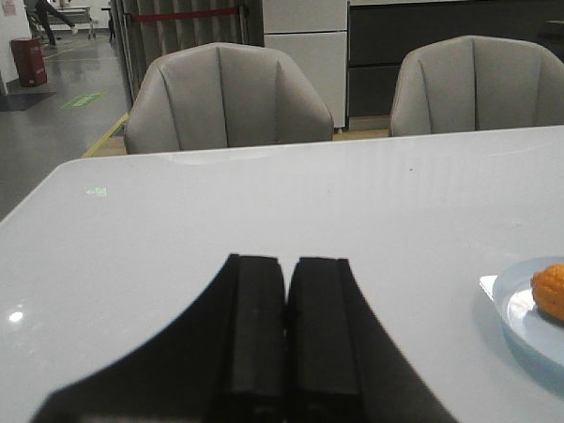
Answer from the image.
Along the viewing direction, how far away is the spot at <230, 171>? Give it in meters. Approx. 0.817 meters.
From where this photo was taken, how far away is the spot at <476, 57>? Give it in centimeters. Approx. 111.7 centimeters.
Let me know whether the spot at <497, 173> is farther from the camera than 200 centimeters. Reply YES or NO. NO.
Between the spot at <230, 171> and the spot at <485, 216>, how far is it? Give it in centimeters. Approx. 42.4 centimeters.
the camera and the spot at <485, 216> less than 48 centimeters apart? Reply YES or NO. NO.
